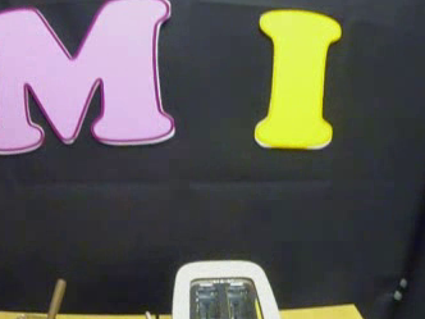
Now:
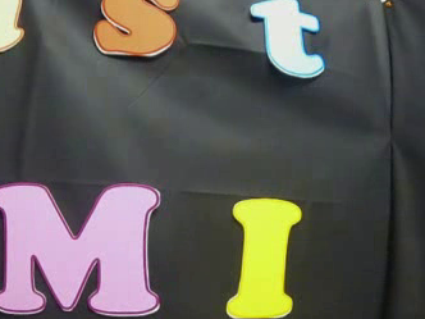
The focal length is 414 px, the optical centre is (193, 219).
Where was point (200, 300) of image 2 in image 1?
[223, 123]
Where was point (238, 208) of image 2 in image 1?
[266, 19]
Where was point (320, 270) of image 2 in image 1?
[365, 98]
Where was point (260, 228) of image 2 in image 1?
[293, 43]
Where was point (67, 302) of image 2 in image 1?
[67, 133]
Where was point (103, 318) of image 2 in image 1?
[109, 148]
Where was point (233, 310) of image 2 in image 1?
[263, 137]
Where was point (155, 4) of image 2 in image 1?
out of view
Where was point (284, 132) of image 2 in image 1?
out of view
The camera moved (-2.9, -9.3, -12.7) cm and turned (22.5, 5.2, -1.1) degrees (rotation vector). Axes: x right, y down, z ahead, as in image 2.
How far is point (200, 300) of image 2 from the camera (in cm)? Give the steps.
In image 1: (223, 123)
Lens distortion: too large to triangulate
Depth ≈ 94.2 cm
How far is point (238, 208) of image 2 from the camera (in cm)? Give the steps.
In image 1: (266, 19)
Lens distortion: too large to triangulate
Depth ≈ 97.9 cm
